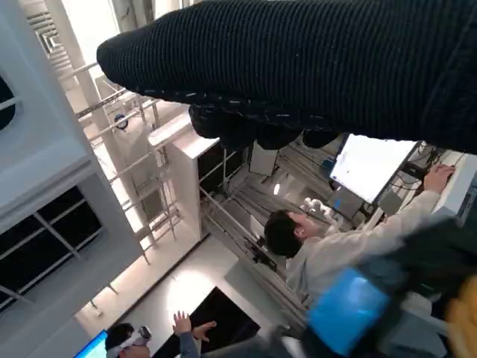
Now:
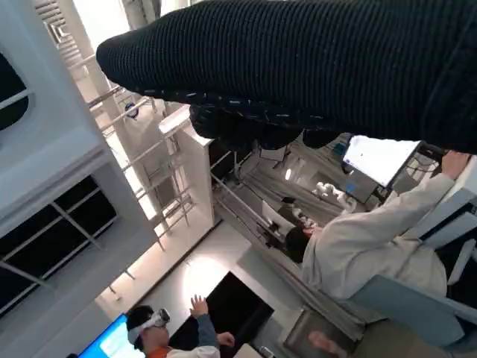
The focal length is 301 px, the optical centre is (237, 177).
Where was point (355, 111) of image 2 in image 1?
on the gripper
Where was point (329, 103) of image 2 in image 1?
on the gripper
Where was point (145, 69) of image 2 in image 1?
on the gripper
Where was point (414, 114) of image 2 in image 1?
on the gripper
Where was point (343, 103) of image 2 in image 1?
on the gripper
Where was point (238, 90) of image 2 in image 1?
on the gripper
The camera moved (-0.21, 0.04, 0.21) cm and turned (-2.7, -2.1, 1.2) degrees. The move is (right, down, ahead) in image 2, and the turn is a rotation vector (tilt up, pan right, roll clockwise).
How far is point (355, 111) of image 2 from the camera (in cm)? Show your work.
Match in image 1: it moves with the camera, so can't triangulate
Depth ≈ 6.2 cm
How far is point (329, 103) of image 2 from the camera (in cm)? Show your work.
Match in image 1: it moves with the camera, so can't triangulate
Depth ≈ 6.3 cm
